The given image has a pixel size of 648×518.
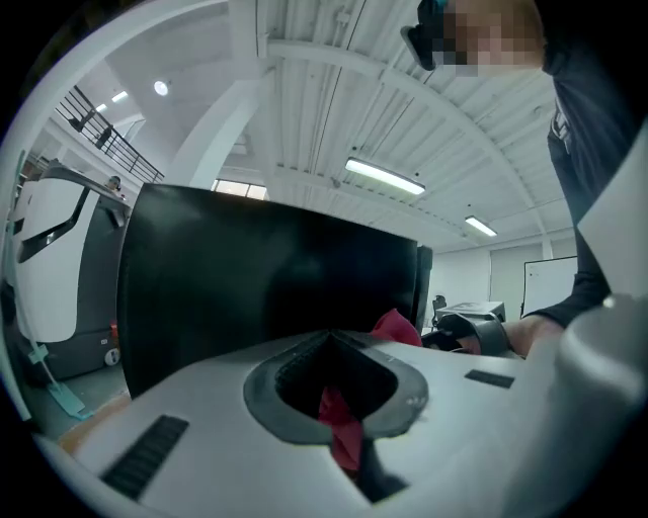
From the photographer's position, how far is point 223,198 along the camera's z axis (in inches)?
5.09

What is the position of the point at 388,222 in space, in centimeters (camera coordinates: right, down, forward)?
(165.8, -88.6, 396.7)

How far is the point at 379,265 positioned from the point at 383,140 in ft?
7.20

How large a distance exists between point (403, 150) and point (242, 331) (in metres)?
2.43

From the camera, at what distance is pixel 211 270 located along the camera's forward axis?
0.402ft

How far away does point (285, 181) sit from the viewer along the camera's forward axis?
2.72m

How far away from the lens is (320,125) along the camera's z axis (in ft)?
5.23

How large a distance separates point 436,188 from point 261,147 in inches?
113.45

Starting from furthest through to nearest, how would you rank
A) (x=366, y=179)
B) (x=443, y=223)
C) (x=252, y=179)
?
(x=252, y=179) → (x=443, y=223) → (x=366, y=179)

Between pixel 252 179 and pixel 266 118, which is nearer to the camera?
pixel 266 118

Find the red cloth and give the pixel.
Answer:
(340, 425)

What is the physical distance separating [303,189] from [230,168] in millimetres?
4693

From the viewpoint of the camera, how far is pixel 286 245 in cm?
14.0

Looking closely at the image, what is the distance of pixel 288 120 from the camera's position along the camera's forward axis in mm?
1551

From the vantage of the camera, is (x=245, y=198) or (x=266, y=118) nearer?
(x=245, y=198)

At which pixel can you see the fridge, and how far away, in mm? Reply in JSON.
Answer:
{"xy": [262, 293], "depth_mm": 132}

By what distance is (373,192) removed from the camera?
281.2 centimetres

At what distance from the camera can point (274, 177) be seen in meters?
2.50

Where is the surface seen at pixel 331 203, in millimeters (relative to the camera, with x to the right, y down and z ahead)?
(100, -1242, 3635)
